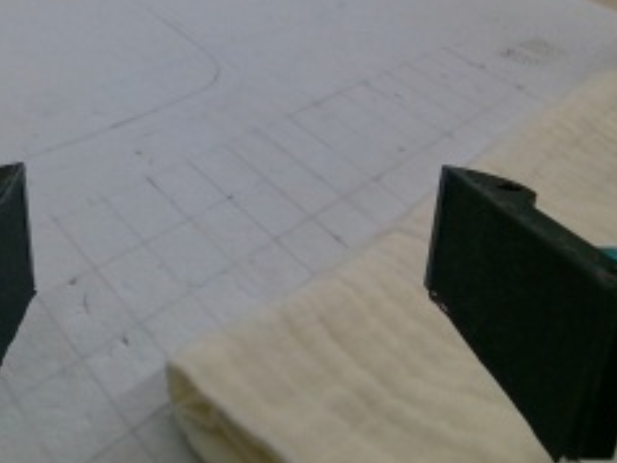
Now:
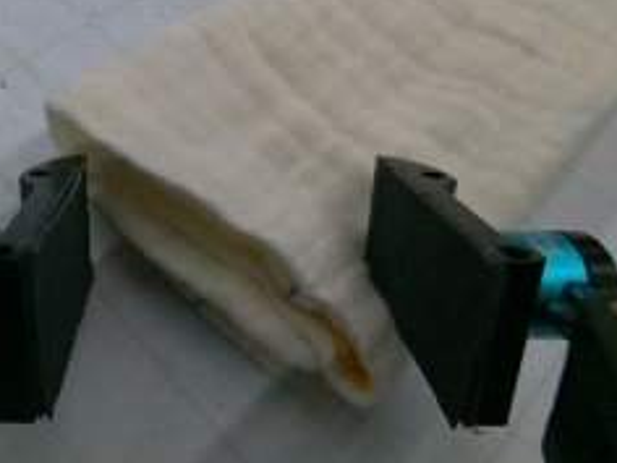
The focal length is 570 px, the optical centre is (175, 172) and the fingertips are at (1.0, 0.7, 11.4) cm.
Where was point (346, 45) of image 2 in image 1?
[392, 329]
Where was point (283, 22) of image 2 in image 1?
[343, 309]
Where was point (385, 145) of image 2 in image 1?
[433, 405]
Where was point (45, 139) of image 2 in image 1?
[162, 392]
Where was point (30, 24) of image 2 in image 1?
[144, 291]
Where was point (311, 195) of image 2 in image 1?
[375, 446]
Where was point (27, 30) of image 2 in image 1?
[142, 295]
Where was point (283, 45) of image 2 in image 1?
[344, 327]
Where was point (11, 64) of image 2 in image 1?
[131, 323]
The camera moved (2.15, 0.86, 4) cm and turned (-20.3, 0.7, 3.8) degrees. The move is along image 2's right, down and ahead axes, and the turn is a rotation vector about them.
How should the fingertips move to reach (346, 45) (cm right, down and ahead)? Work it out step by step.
In image 1: (392, 329)
Lens distortion: small
With the camera's turn undone = (392, 329) rotated by (20.3, -0.7, -3.8) degrees = (381, 109)
Parallax in y = 109 − 45 = 64 px
Pixels from centre = 109 − 172 = -63 px
Depth = (focal length × move down − pixels from centre × move ahead) ÷ parallax = (570 × 0.86 − (-63) × 4) ÷ 64 = (490.2 − (-252)) ÷ 64 = 742.2 ÷ 64 = 11.6 cm
Right of the camera = (x − centre x) × depth ÷ focal length = (346 − 175) × 11.6 ÷ 570 = 3.5 cm
Down from the camera = (y − centre y) × depth ÷ focal length = (45 − 172) × 11.6 ÷ 570 = -2.6 cm
Offset = (right, down, depth) − fingertips = (3.5, -2.6, 11.6) − (1.0, 0.7, 11.4) = (2.5, -3.3, 0.2) cm
Would the fingertips close on that exact spot? no
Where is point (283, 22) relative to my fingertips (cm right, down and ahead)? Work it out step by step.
In image 1: (343, 309)
Lens distortion: small
With the camera's turn undone = (343, 309) rotated by (20.3, -0.7, -3.8) degrees = (334, 93)
Parallax in y = 93 − 22 = 71 px
Pixels from centre = 93 − 172 = -79 px
Depth = (focal length × move down − pixels from centre × move ahead) ÷ parallax = (570 × 0.86 − (-79) × 4) ÷ 71 = (490.2 − (-316)) ÷ 71 = 806.2 ÷ 71 = 11.4 cm
Right of the camera = (x − centre x) × depth ÷ focal length = (283 − 175) × 11.4 ÷ 570 = 2.2 cm
Down from the camera = (y − centre y) × depth ÷ focal length = (22 − 172) × 11.4 ÷ 570 = -3.0 cm
Offset = (right, down, depth) − fingertips = (2.2, -3.0, 11.4) − (1.0, 0.7, 11.4) = (1.2, -3.7, 0.0) cm
Would the fingertips close on that exact spot? no
